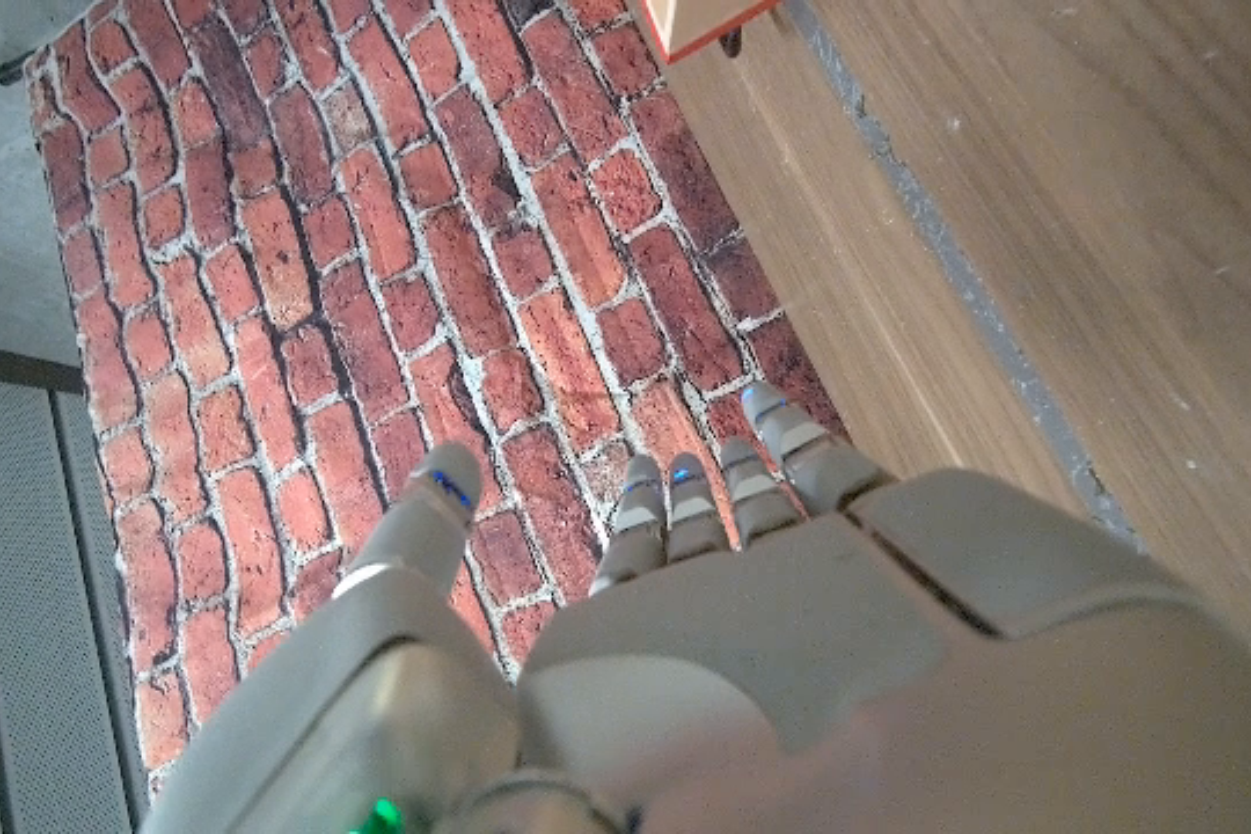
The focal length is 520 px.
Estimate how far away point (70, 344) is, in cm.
119.0
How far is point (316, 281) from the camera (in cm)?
62.3
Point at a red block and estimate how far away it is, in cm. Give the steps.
Location: (691, 323)
Endpoints: (647, 231), (723, 382)
Span in the image = sqrt((723 - 647)**2 + (382 - 231)**2) = 169 px
Real span ~ 17.8 cm
Depth = focal length * real span / span in the image = 520 * 17.8 / 169 = 54.8 cm
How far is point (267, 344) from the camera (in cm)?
62.0
